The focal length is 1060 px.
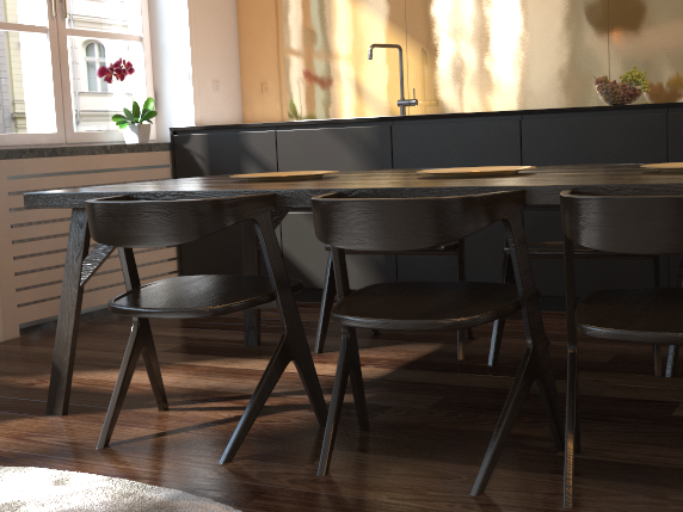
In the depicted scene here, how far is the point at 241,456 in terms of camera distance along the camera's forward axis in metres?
2.73

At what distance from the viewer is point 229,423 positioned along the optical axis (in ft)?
10.0

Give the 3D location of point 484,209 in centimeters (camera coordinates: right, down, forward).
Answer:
(32, -10, 233)

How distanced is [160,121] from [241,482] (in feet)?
11.8

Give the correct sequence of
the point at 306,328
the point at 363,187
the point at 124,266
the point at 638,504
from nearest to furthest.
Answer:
the point at 638,504
the point at 363,187
the point at 124,266
the point at 306,328

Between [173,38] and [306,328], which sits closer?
[306,328]

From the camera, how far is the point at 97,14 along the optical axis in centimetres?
4953

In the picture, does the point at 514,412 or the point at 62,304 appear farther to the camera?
the point at 62,304

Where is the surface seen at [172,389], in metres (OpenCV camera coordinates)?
(-0.56, 0.44, 3.51)

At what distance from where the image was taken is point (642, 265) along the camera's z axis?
14.4 ft

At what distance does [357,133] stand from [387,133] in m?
0.16

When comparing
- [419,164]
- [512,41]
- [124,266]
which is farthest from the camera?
[512,41]

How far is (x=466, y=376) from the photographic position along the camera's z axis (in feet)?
11.4

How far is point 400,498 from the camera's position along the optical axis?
2359 mm

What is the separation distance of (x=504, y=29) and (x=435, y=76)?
0.44 m

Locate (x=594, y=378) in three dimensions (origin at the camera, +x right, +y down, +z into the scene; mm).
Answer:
(813, 396, 3369)

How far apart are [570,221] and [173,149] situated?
3.62m

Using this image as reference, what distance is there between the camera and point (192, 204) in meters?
2.61

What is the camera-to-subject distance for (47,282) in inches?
188

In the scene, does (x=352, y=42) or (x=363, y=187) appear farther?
(x=352, y=42)

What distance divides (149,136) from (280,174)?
7.73ft

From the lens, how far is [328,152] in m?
5.05

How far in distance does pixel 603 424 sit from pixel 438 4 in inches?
123
